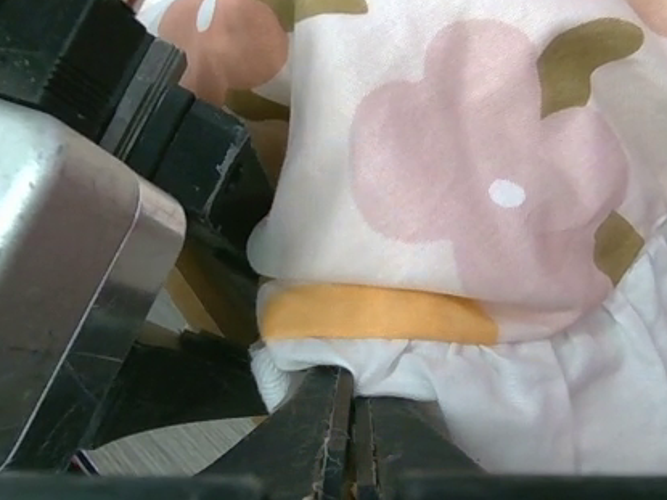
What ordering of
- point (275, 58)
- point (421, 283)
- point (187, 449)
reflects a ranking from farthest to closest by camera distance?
point (187, 449)
point (275, 58)
point (421, 283)

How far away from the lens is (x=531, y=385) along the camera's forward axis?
0.413 feet

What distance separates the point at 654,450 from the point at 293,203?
9.2cm

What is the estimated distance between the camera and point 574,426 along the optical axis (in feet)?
0.434

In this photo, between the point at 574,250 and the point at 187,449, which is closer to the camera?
the point at 574,250

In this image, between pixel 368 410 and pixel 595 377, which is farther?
pixel 595 377

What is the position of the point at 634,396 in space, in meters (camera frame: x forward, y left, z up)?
(0.141, -0.063, -0.031)

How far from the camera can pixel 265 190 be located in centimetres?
14.7

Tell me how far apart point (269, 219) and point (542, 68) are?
0.063 m

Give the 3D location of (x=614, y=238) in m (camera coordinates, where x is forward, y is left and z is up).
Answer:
(0.141, -0.058, 0.002)

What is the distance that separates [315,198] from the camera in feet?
0.440

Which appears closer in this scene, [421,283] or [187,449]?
[421,283]

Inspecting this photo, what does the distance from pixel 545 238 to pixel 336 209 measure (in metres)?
0.040

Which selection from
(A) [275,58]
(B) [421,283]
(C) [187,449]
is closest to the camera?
(B) [421,283]

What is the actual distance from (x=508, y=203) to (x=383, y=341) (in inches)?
1.42

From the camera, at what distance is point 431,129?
0.134 meters

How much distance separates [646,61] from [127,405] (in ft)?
0.438

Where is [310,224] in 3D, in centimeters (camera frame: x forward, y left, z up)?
(13.4, 0.4, 0.5)

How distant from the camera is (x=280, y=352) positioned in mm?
132

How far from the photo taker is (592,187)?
5.44 inches

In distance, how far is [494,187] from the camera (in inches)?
5.23

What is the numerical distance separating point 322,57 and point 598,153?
0.193 ft

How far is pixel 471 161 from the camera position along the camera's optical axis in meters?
0.134
